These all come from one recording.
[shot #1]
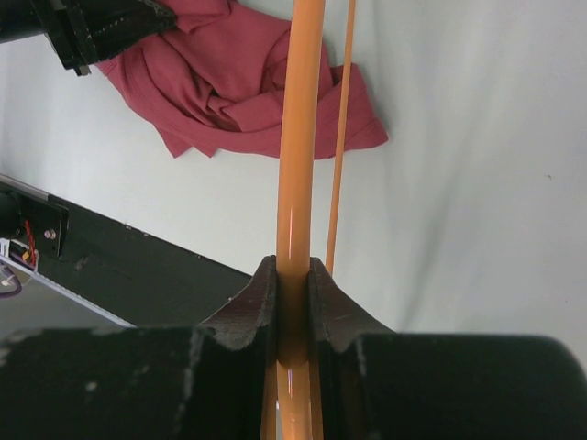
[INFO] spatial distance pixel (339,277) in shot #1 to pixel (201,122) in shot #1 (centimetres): 19.4
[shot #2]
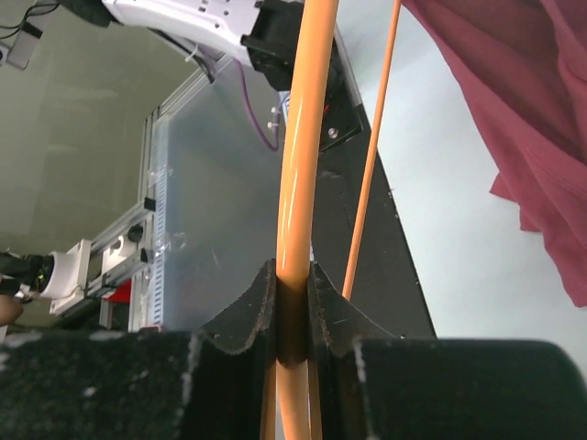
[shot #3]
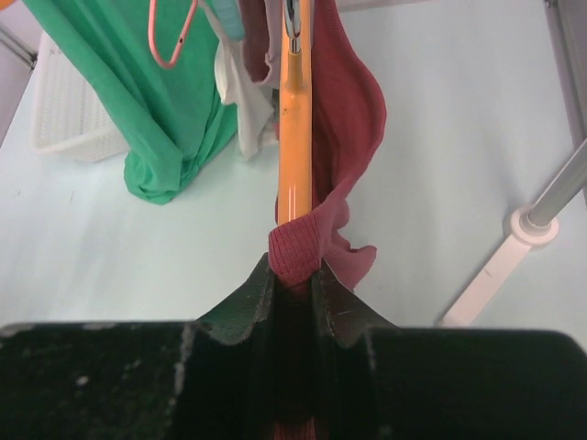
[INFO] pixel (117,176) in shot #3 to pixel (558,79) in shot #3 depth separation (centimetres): 13.0
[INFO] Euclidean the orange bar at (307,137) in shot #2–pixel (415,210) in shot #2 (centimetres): 30.3
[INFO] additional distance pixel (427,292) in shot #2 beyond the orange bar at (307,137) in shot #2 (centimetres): 24.2
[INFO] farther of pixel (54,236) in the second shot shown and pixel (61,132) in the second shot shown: pixel (54,236) in the second shot shown
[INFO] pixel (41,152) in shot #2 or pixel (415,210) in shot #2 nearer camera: pixel (415,210) in shot #2
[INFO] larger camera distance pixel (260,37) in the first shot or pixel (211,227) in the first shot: pixel (211,227) in the first shot
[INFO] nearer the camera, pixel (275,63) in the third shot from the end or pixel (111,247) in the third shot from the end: pixel (275,63) in the third shot from the end
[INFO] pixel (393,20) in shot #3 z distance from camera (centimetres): 66.6
